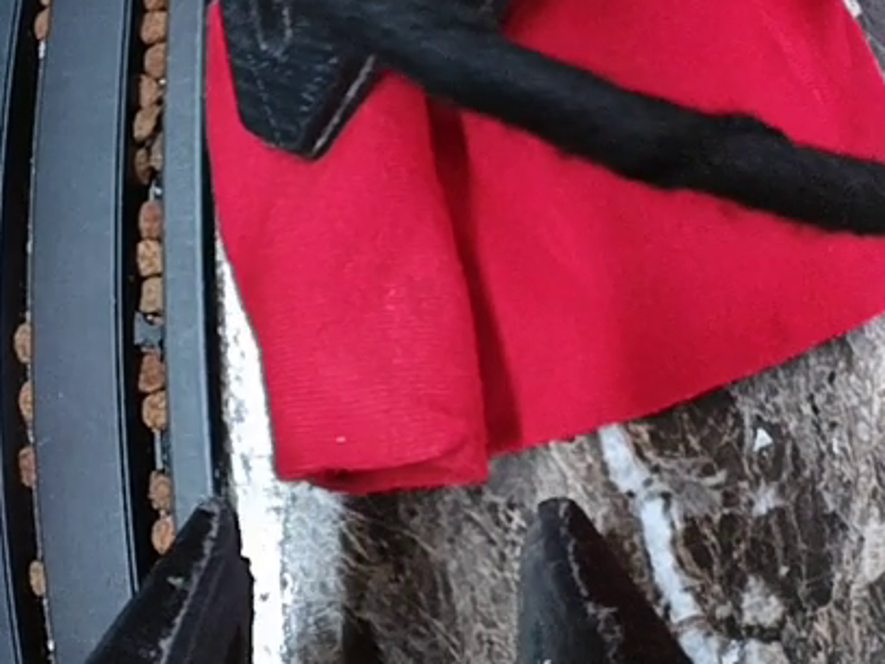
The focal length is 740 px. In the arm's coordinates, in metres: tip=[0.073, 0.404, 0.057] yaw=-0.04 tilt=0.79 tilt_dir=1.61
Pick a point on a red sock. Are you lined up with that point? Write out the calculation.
Red sock: pixel (619, 278)
Spot straight below the gripper: (411, 499)
Gap right in the picture ≈ 0.037 m
Gap up in the picture ≈ 0.037 m
Picture right, in the arm's axes = (cos(yaw), sin(yaw)) = (cos(-0.04), sin(-0.04)) = (0.999, -0.040)
Picture up, in the arm's axes = (-sin(yaw), cos(yaw)) = (0.040, 0.999)
Move = gap right * picture right + gap up * picture up = 0.037 * (0.999, -0.040) + 0.037 * (0.040, 0.999) = (0.038, 0.035) m
Target = tip + move = (0.073, 0.404) + (0.038, 0.035) = (0.111, 0.439) m
Length of the move = sqrt(0.038^2 + 0.035^2) = 0.052 m
Lined up (within 0.02 m)? 0.052 >= 0.02, so no
